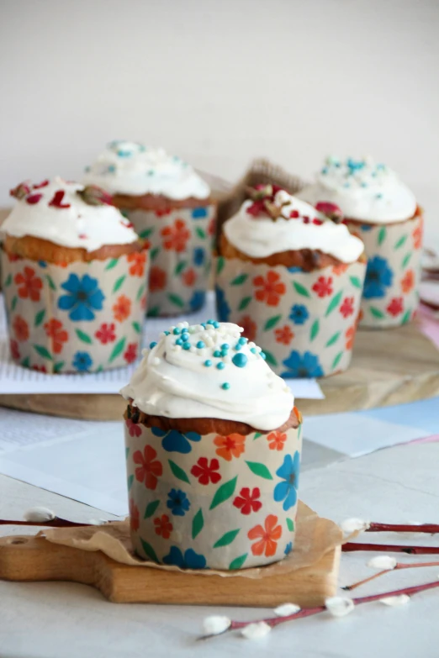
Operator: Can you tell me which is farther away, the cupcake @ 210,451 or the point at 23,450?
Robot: the point at 23,450
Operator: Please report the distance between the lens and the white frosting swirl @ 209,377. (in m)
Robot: 0.599 meters
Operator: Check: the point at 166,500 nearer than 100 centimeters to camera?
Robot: yes
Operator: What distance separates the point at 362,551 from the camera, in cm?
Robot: 64.9 centimeters
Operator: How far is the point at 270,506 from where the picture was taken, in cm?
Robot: 60.3 centimeters
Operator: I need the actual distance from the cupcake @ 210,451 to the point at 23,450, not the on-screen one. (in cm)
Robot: 21.5 centimeters
